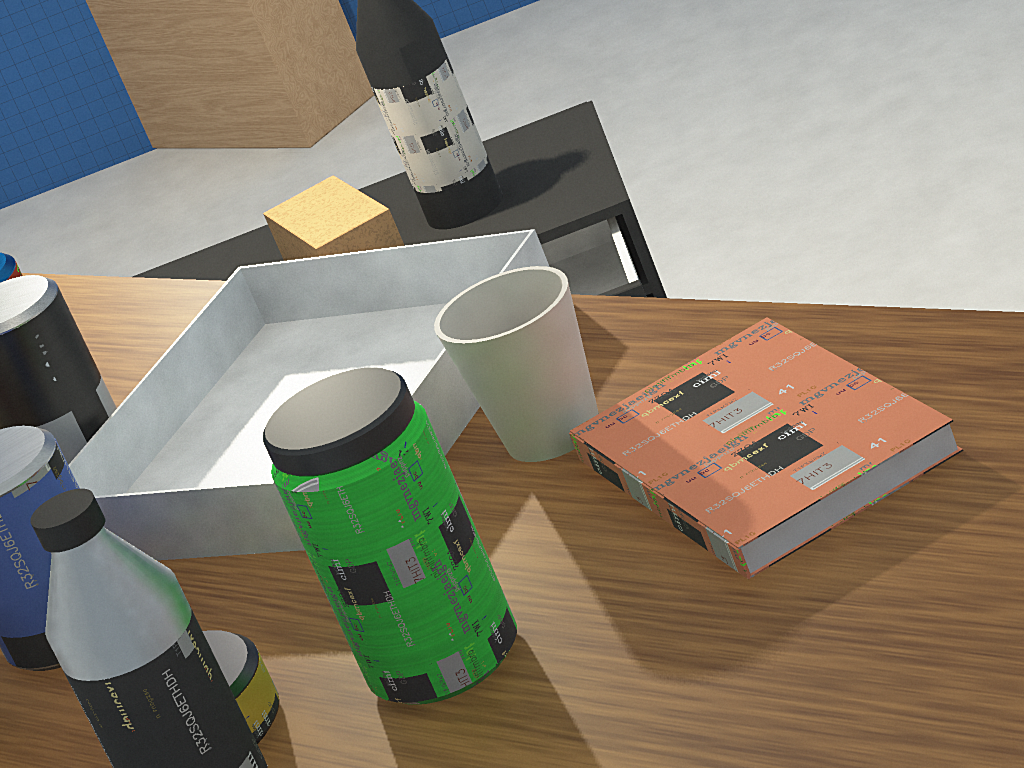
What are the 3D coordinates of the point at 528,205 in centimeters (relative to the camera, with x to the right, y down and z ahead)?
(1.5, -16.6, 288.3)

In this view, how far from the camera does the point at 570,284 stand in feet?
9.522

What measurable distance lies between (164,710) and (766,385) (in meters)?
0.371

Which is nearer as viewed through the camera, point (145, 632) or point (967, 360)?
point (145, 632)

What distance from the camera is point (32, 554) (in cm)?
157.9

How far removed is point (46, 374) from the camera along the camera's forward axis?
173.0 centimetres

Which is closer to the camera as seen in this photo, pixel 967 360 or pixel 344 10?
pixel 967 360

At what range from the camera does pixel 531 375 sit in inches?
62.55

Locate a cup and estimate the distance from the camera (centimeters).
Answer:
[522, 358], 158.2 centimeters

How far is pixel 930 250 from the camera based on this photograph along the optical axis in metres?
3.492

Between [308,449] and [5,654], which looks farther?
[5,654]

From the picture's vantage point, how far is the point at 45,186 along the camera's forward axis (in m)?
4.664

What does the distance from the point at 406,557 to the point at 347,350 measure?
0.416 metres

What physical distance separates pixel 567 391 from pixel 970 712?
14.55 inches

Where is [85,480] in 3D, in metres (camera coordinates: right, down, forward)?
(-0.237, 0.054, 1.726)

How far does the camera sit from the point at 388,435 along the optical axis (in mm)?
1396

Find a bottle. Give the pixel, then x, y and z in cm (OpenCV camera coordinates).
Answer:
(135, 648), at (-16.5, 11.6, 135.9)

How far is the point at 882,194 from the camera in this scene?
3.657 metres

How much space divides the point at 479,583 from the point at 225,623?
0.202 meters
